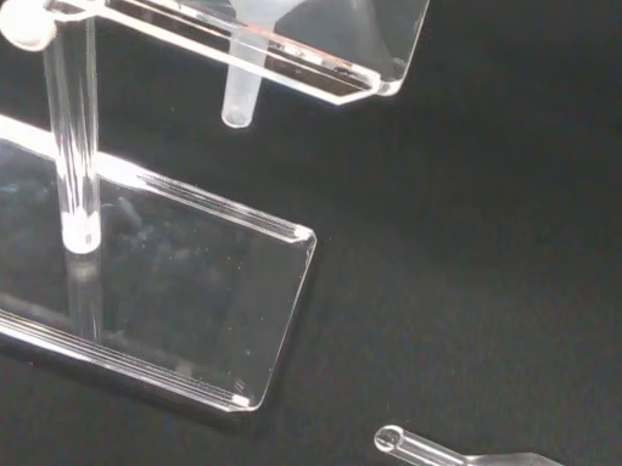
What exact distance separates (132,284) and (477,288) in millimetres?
168

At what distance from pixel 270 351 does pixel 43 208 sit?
12.3 cm

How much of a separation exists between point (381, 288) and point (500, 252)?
72mm

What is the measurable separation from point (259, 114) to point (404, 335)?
14.4cm

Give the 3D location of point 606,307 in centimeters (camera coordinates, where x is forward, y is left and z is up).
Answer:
(38.5, -15.0, -3.8)

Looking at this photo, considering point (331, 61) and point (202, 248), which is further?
point (202, 248)

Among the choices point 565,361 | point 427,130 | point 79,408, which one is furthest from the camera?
point 427,130

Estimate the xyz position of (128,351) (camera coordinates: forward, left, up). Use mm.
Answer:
(315, 77, -50)

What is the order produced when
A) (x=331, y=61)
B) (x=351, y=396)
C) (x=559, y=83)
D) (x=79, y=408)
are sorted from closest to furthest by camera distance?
(x=331, y=61)
(x=79, y=408)
(x=351, y=396)
(x=559, y=83)

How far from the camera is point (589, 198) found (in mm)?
423

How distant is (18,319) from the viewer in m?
0.312

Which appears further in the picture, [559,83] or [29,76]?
[559,83]

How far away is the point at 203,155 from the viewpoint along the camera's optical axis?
0.380m

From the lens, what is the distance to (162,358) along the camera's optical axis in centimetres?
31.7

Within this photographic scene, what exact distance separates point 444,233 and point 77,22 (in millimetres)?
226

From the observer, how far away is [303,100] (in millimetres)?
417

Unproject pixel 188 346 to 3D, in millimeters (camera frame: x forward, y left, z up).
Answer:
(322, 53, -49)

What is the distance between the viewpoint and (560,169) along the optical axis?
0.431 meters

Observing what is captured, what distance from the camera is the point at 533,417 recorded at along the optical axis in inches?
13.45

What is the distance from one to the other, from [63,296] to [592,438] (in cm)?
24.3

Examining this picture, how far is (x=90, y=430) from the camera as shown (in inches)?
11.64

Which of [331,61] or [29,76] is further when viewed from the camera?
[29,76]

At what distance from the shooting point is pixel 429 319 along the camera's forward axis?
35.7 cm
